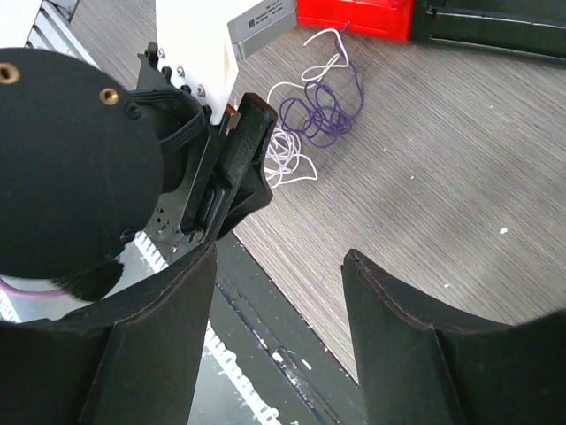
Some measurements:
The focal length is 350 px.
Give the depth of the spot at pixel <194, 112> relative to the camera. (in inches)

About 6.9 inches.

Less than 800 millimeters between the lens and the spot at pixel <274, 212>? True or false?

True.

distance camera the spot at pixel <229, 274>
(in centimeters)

About 39.3 centimeters.

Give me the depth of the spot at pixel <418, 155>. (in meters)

About 0.291 meters.

